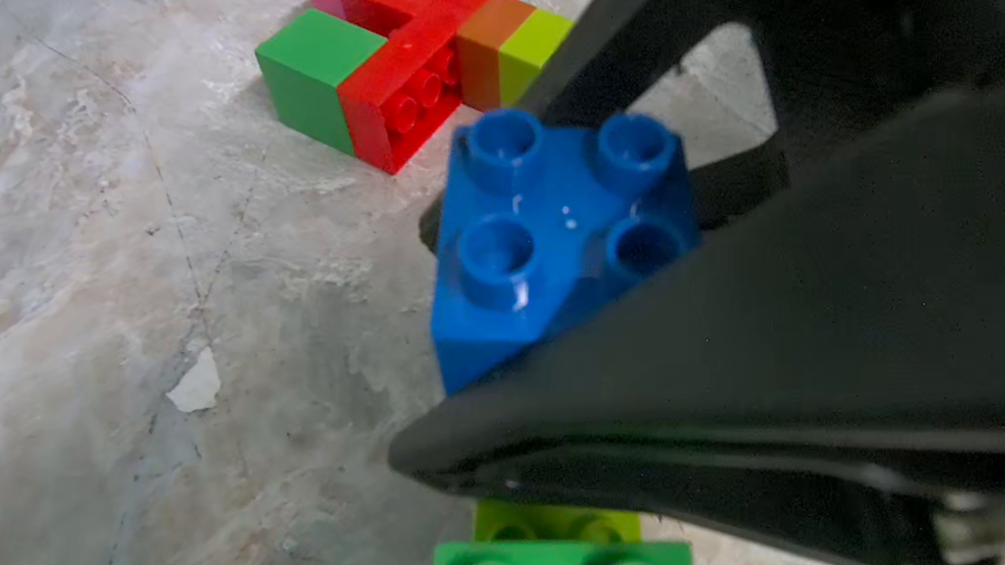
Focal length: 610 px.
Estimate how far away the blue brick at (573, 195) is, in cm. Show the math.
Actual size: about 3.3 cm
Opposite edges: (438, 270), (678, 138)
Size in the image = sqrt((678 - 438)^2 + (270 - 138)^2) = 274 px
Depth = focal length * actual size / size in the image = 610 * 3.3 / 274 = 7.3 cm
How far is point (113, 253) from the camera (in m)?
0.214
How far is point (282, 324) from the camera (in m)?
0.201
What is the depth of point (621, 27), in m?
0.073
